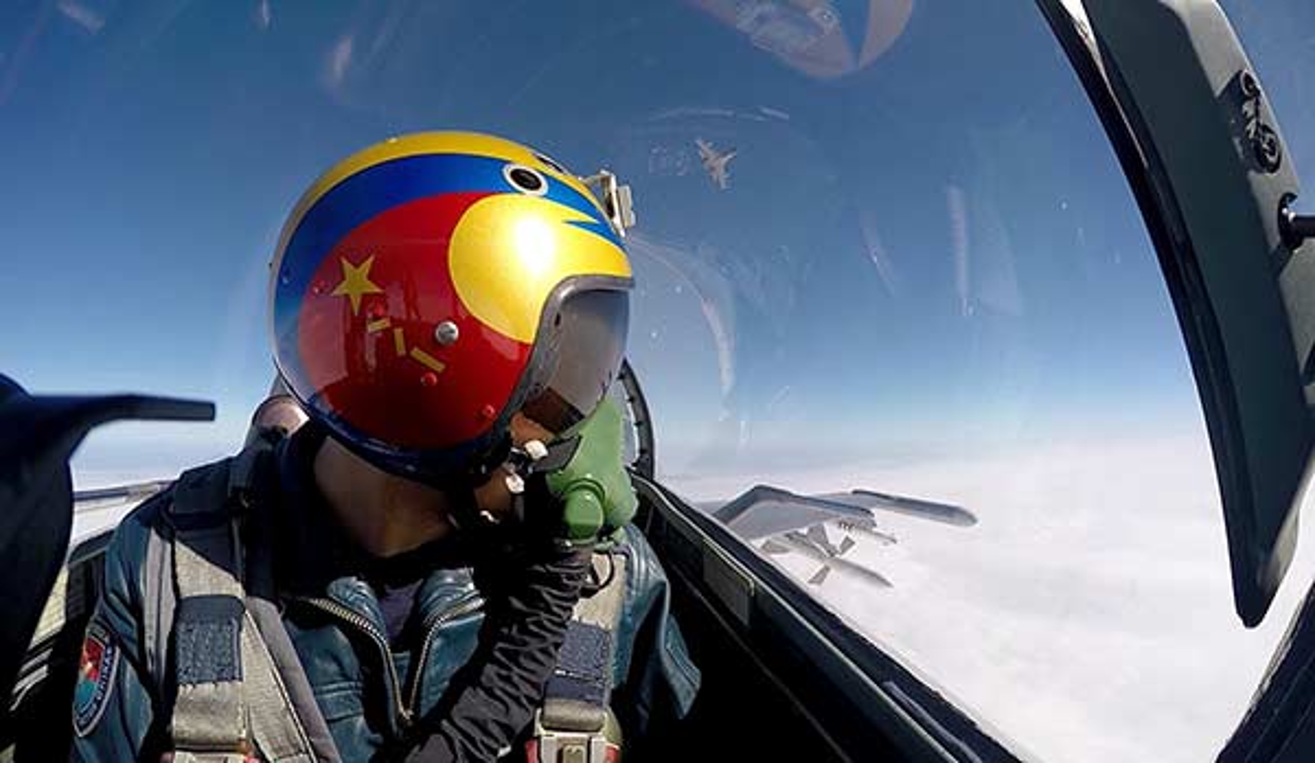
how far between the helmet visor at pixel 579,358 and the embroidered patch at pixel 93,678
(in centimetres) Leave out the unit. 44
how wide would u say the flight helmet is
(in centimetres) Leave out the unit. 26
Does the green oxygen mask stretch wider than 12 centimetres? Nope.
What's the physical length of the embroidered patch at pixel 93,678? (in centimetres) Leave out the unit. 8
